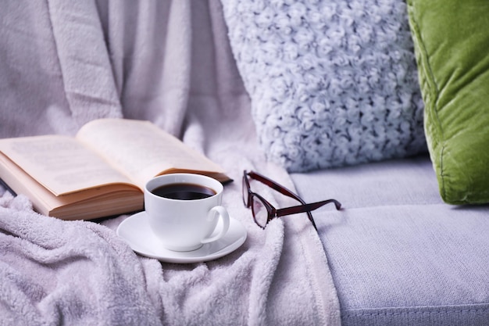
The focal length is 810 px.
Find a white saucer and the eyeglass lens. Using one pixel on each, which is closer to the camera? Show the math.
White saucer: at (159, 252), depth ≈ 86.2 cm
Eyeglass lens: at (259, 211), depth ≈ 98.5 cm
Compare the depths: 86.2 < 98.5
Closer: white saucer
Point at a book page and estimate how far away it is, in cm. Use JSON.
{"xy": [142, 148], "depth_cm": 106.9}
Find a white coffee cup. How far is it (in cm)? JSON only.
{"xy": [185, 212], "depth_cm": 83.8}
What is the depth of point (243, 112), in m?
1.33
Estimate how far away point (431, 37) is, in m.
1.09
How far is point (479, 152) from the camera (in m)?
1.01
